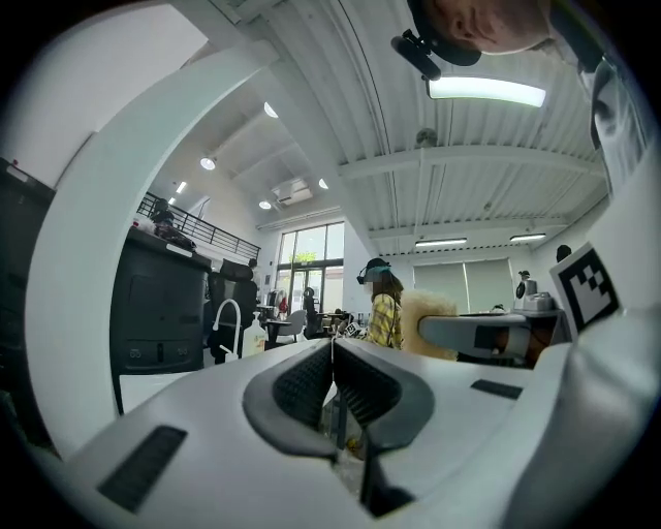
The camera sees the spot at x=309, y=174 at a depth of 15 ft.
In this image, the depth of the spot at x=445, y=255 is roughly 14 ft.
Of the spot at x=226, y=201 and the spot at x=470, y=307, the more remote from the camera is the spot at x=226, y=201.
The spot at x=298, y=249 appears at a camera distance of 21 ft.
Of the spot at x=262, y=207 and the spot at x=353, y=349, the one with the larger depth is the spot at x=262, y=207.
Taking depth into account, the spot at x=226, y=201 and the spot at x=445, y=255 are 25 ft apart.
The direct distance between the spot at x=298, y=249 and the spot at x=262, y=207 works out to 8 ft.
